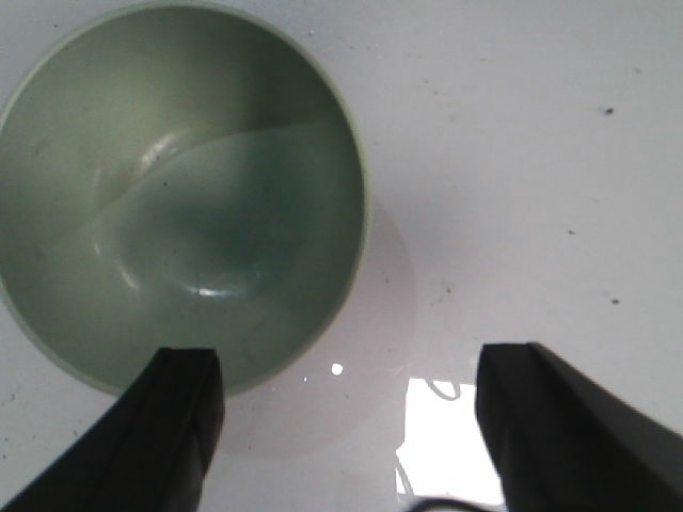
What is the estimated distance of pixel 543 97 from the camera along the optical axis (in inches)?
9.24

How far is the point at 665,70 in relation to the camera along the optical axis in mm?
233

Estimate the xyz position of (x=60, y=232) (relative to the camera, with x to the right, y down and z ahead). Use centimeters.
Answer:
(-11.5, -0.5, 21.9)

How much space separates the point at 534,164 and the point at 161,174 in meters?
0.168

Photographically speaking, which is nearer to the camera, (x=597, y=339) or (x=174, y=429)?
(x=174, y=429)

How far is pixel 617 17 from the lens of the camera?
0.772 ft

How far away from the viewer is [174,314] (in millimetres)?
237

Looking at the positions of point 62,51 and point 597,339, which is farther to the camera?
point 597,339

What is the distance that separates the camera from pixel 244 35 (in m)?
0.195

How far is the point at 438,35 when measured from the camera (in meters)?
0.238

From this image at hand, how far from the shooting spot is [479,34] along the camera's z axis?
23.8 cm

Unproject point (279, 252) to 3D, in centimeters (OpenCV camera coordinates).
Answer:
(-2.7, 0.4, 23.6)

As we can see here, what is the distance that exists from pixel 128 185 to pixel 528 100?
18.4cm

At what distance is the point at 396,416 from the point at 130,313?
0.125 m

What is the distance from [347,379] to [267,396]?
36 millimetres

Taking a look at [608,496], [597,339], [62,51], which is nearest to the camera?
[608,496]

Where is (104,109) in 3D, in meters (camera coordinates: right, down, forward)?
(-0.096, -0.055, 0.218)

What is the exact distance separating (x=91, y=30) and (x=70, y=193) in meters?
0.071

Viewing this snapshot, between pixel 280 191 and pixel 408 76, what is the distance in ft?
0.255

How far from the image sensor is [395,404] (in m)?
0.232

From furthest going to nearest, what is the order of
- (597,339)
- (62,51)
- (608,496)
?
1. (597,339)
2. (62,51)
3. (608,496)

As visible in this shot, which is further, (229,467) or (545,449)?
(229,467)

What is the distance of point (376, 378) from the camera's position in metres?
0.233
